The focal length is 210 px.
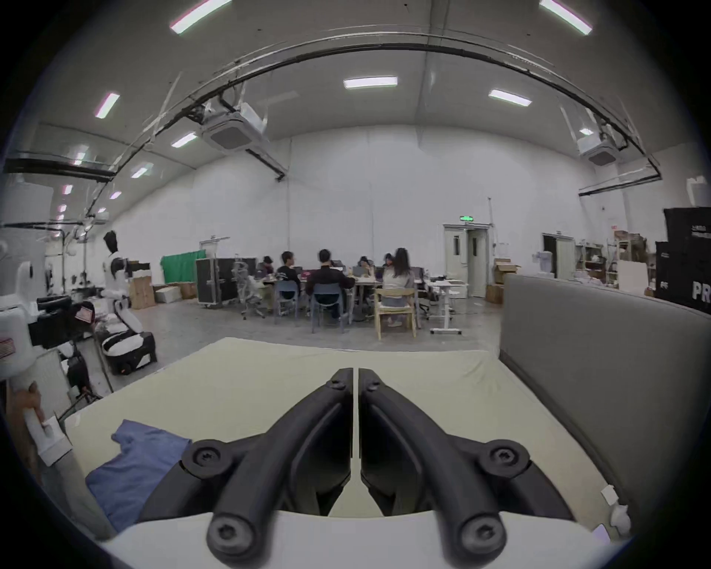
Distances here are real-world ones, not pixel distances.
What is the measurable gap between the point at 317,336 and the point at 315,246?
3.72 meters

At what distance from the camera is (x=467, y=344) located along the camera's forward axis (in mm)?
2483

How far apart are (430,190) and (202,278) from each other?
6688 millimetres

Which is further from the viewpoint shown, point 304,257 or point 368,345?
point 304,257

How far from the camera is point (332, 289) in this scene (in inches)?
121.09

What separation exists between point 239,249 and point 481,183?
26.779 ft

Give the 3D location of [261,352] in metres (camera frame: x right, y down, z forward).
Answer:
(-0.623, 0.449, 1.268)

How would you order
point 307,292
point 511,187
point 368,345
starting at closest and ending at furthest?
point 368,345 < point 307,292 < point 511,187

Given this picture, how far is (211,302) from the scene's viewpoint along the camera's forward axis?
4532 mm

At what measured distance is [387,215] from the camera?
5.74 meters

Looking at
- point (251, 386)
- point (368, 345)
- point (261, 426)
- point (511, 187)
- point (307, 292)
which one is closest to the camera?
point (261, 426)

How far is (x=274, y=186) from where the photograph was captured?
19.996 feet

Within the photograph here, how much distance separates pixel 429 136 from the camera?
5.26 meters

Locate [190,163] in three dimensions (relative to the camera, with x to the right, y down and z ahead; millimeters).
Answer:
(-6685, -4929, 5907)

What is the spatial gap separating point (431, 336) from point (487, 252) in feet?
13.89

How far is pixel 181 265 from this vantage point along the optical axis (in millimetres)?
6692

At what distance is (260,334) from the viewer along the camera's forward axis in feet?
9.91

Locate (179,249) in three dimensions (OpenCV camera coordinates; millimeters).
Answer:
(-7623, -1528, 6997)

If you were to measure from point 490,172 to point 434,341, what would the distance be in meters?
5.83

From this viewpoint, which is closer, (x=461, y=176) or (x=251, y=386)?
(x=251, y=386)

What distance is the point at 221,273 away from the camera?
477.3 cm

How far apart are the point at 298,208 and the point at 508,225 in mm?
6548

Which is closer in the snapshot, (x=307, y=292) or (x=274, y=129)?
(x=307, y=292)
